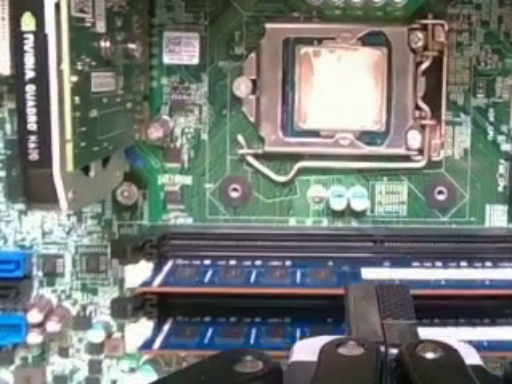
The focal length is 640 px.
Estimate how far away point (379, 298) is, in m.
0.160
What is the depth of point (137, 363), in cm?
23.4
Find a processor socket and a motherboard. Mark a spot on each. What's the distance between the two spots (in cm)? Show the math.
Processor socket: at (357, 92), depth ≈ 22.5 cm
Motherboard: at (302, 23), depth ≈ 22.4 cm
Gap in the image plane ≈ 3.1 cm
Depth gap = 22.5 - 22.4 = 0.1 cm
Distance = sqrt(gap in the image plane^2 + depth gap^2) = sqrt(3.1^2 + 0.1^2) = 3.1 cm
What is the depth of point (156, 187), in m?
0.230
